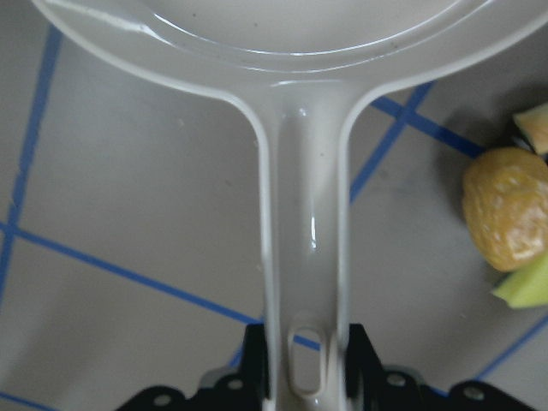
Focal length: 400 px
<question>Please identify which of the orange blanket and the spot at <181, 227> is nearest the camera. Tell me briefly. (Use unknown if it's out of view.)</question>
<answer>unknown</answer>
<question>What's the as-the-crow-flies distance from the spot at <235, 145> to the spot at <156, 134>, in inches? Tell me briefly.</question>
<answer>The spot at <156, 134> lies at a distance from the spot at <235, 145> of about 2.3 inches.</answer>
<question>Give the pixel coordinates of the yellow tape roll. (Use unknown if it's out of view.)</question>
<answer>unknown</answer>
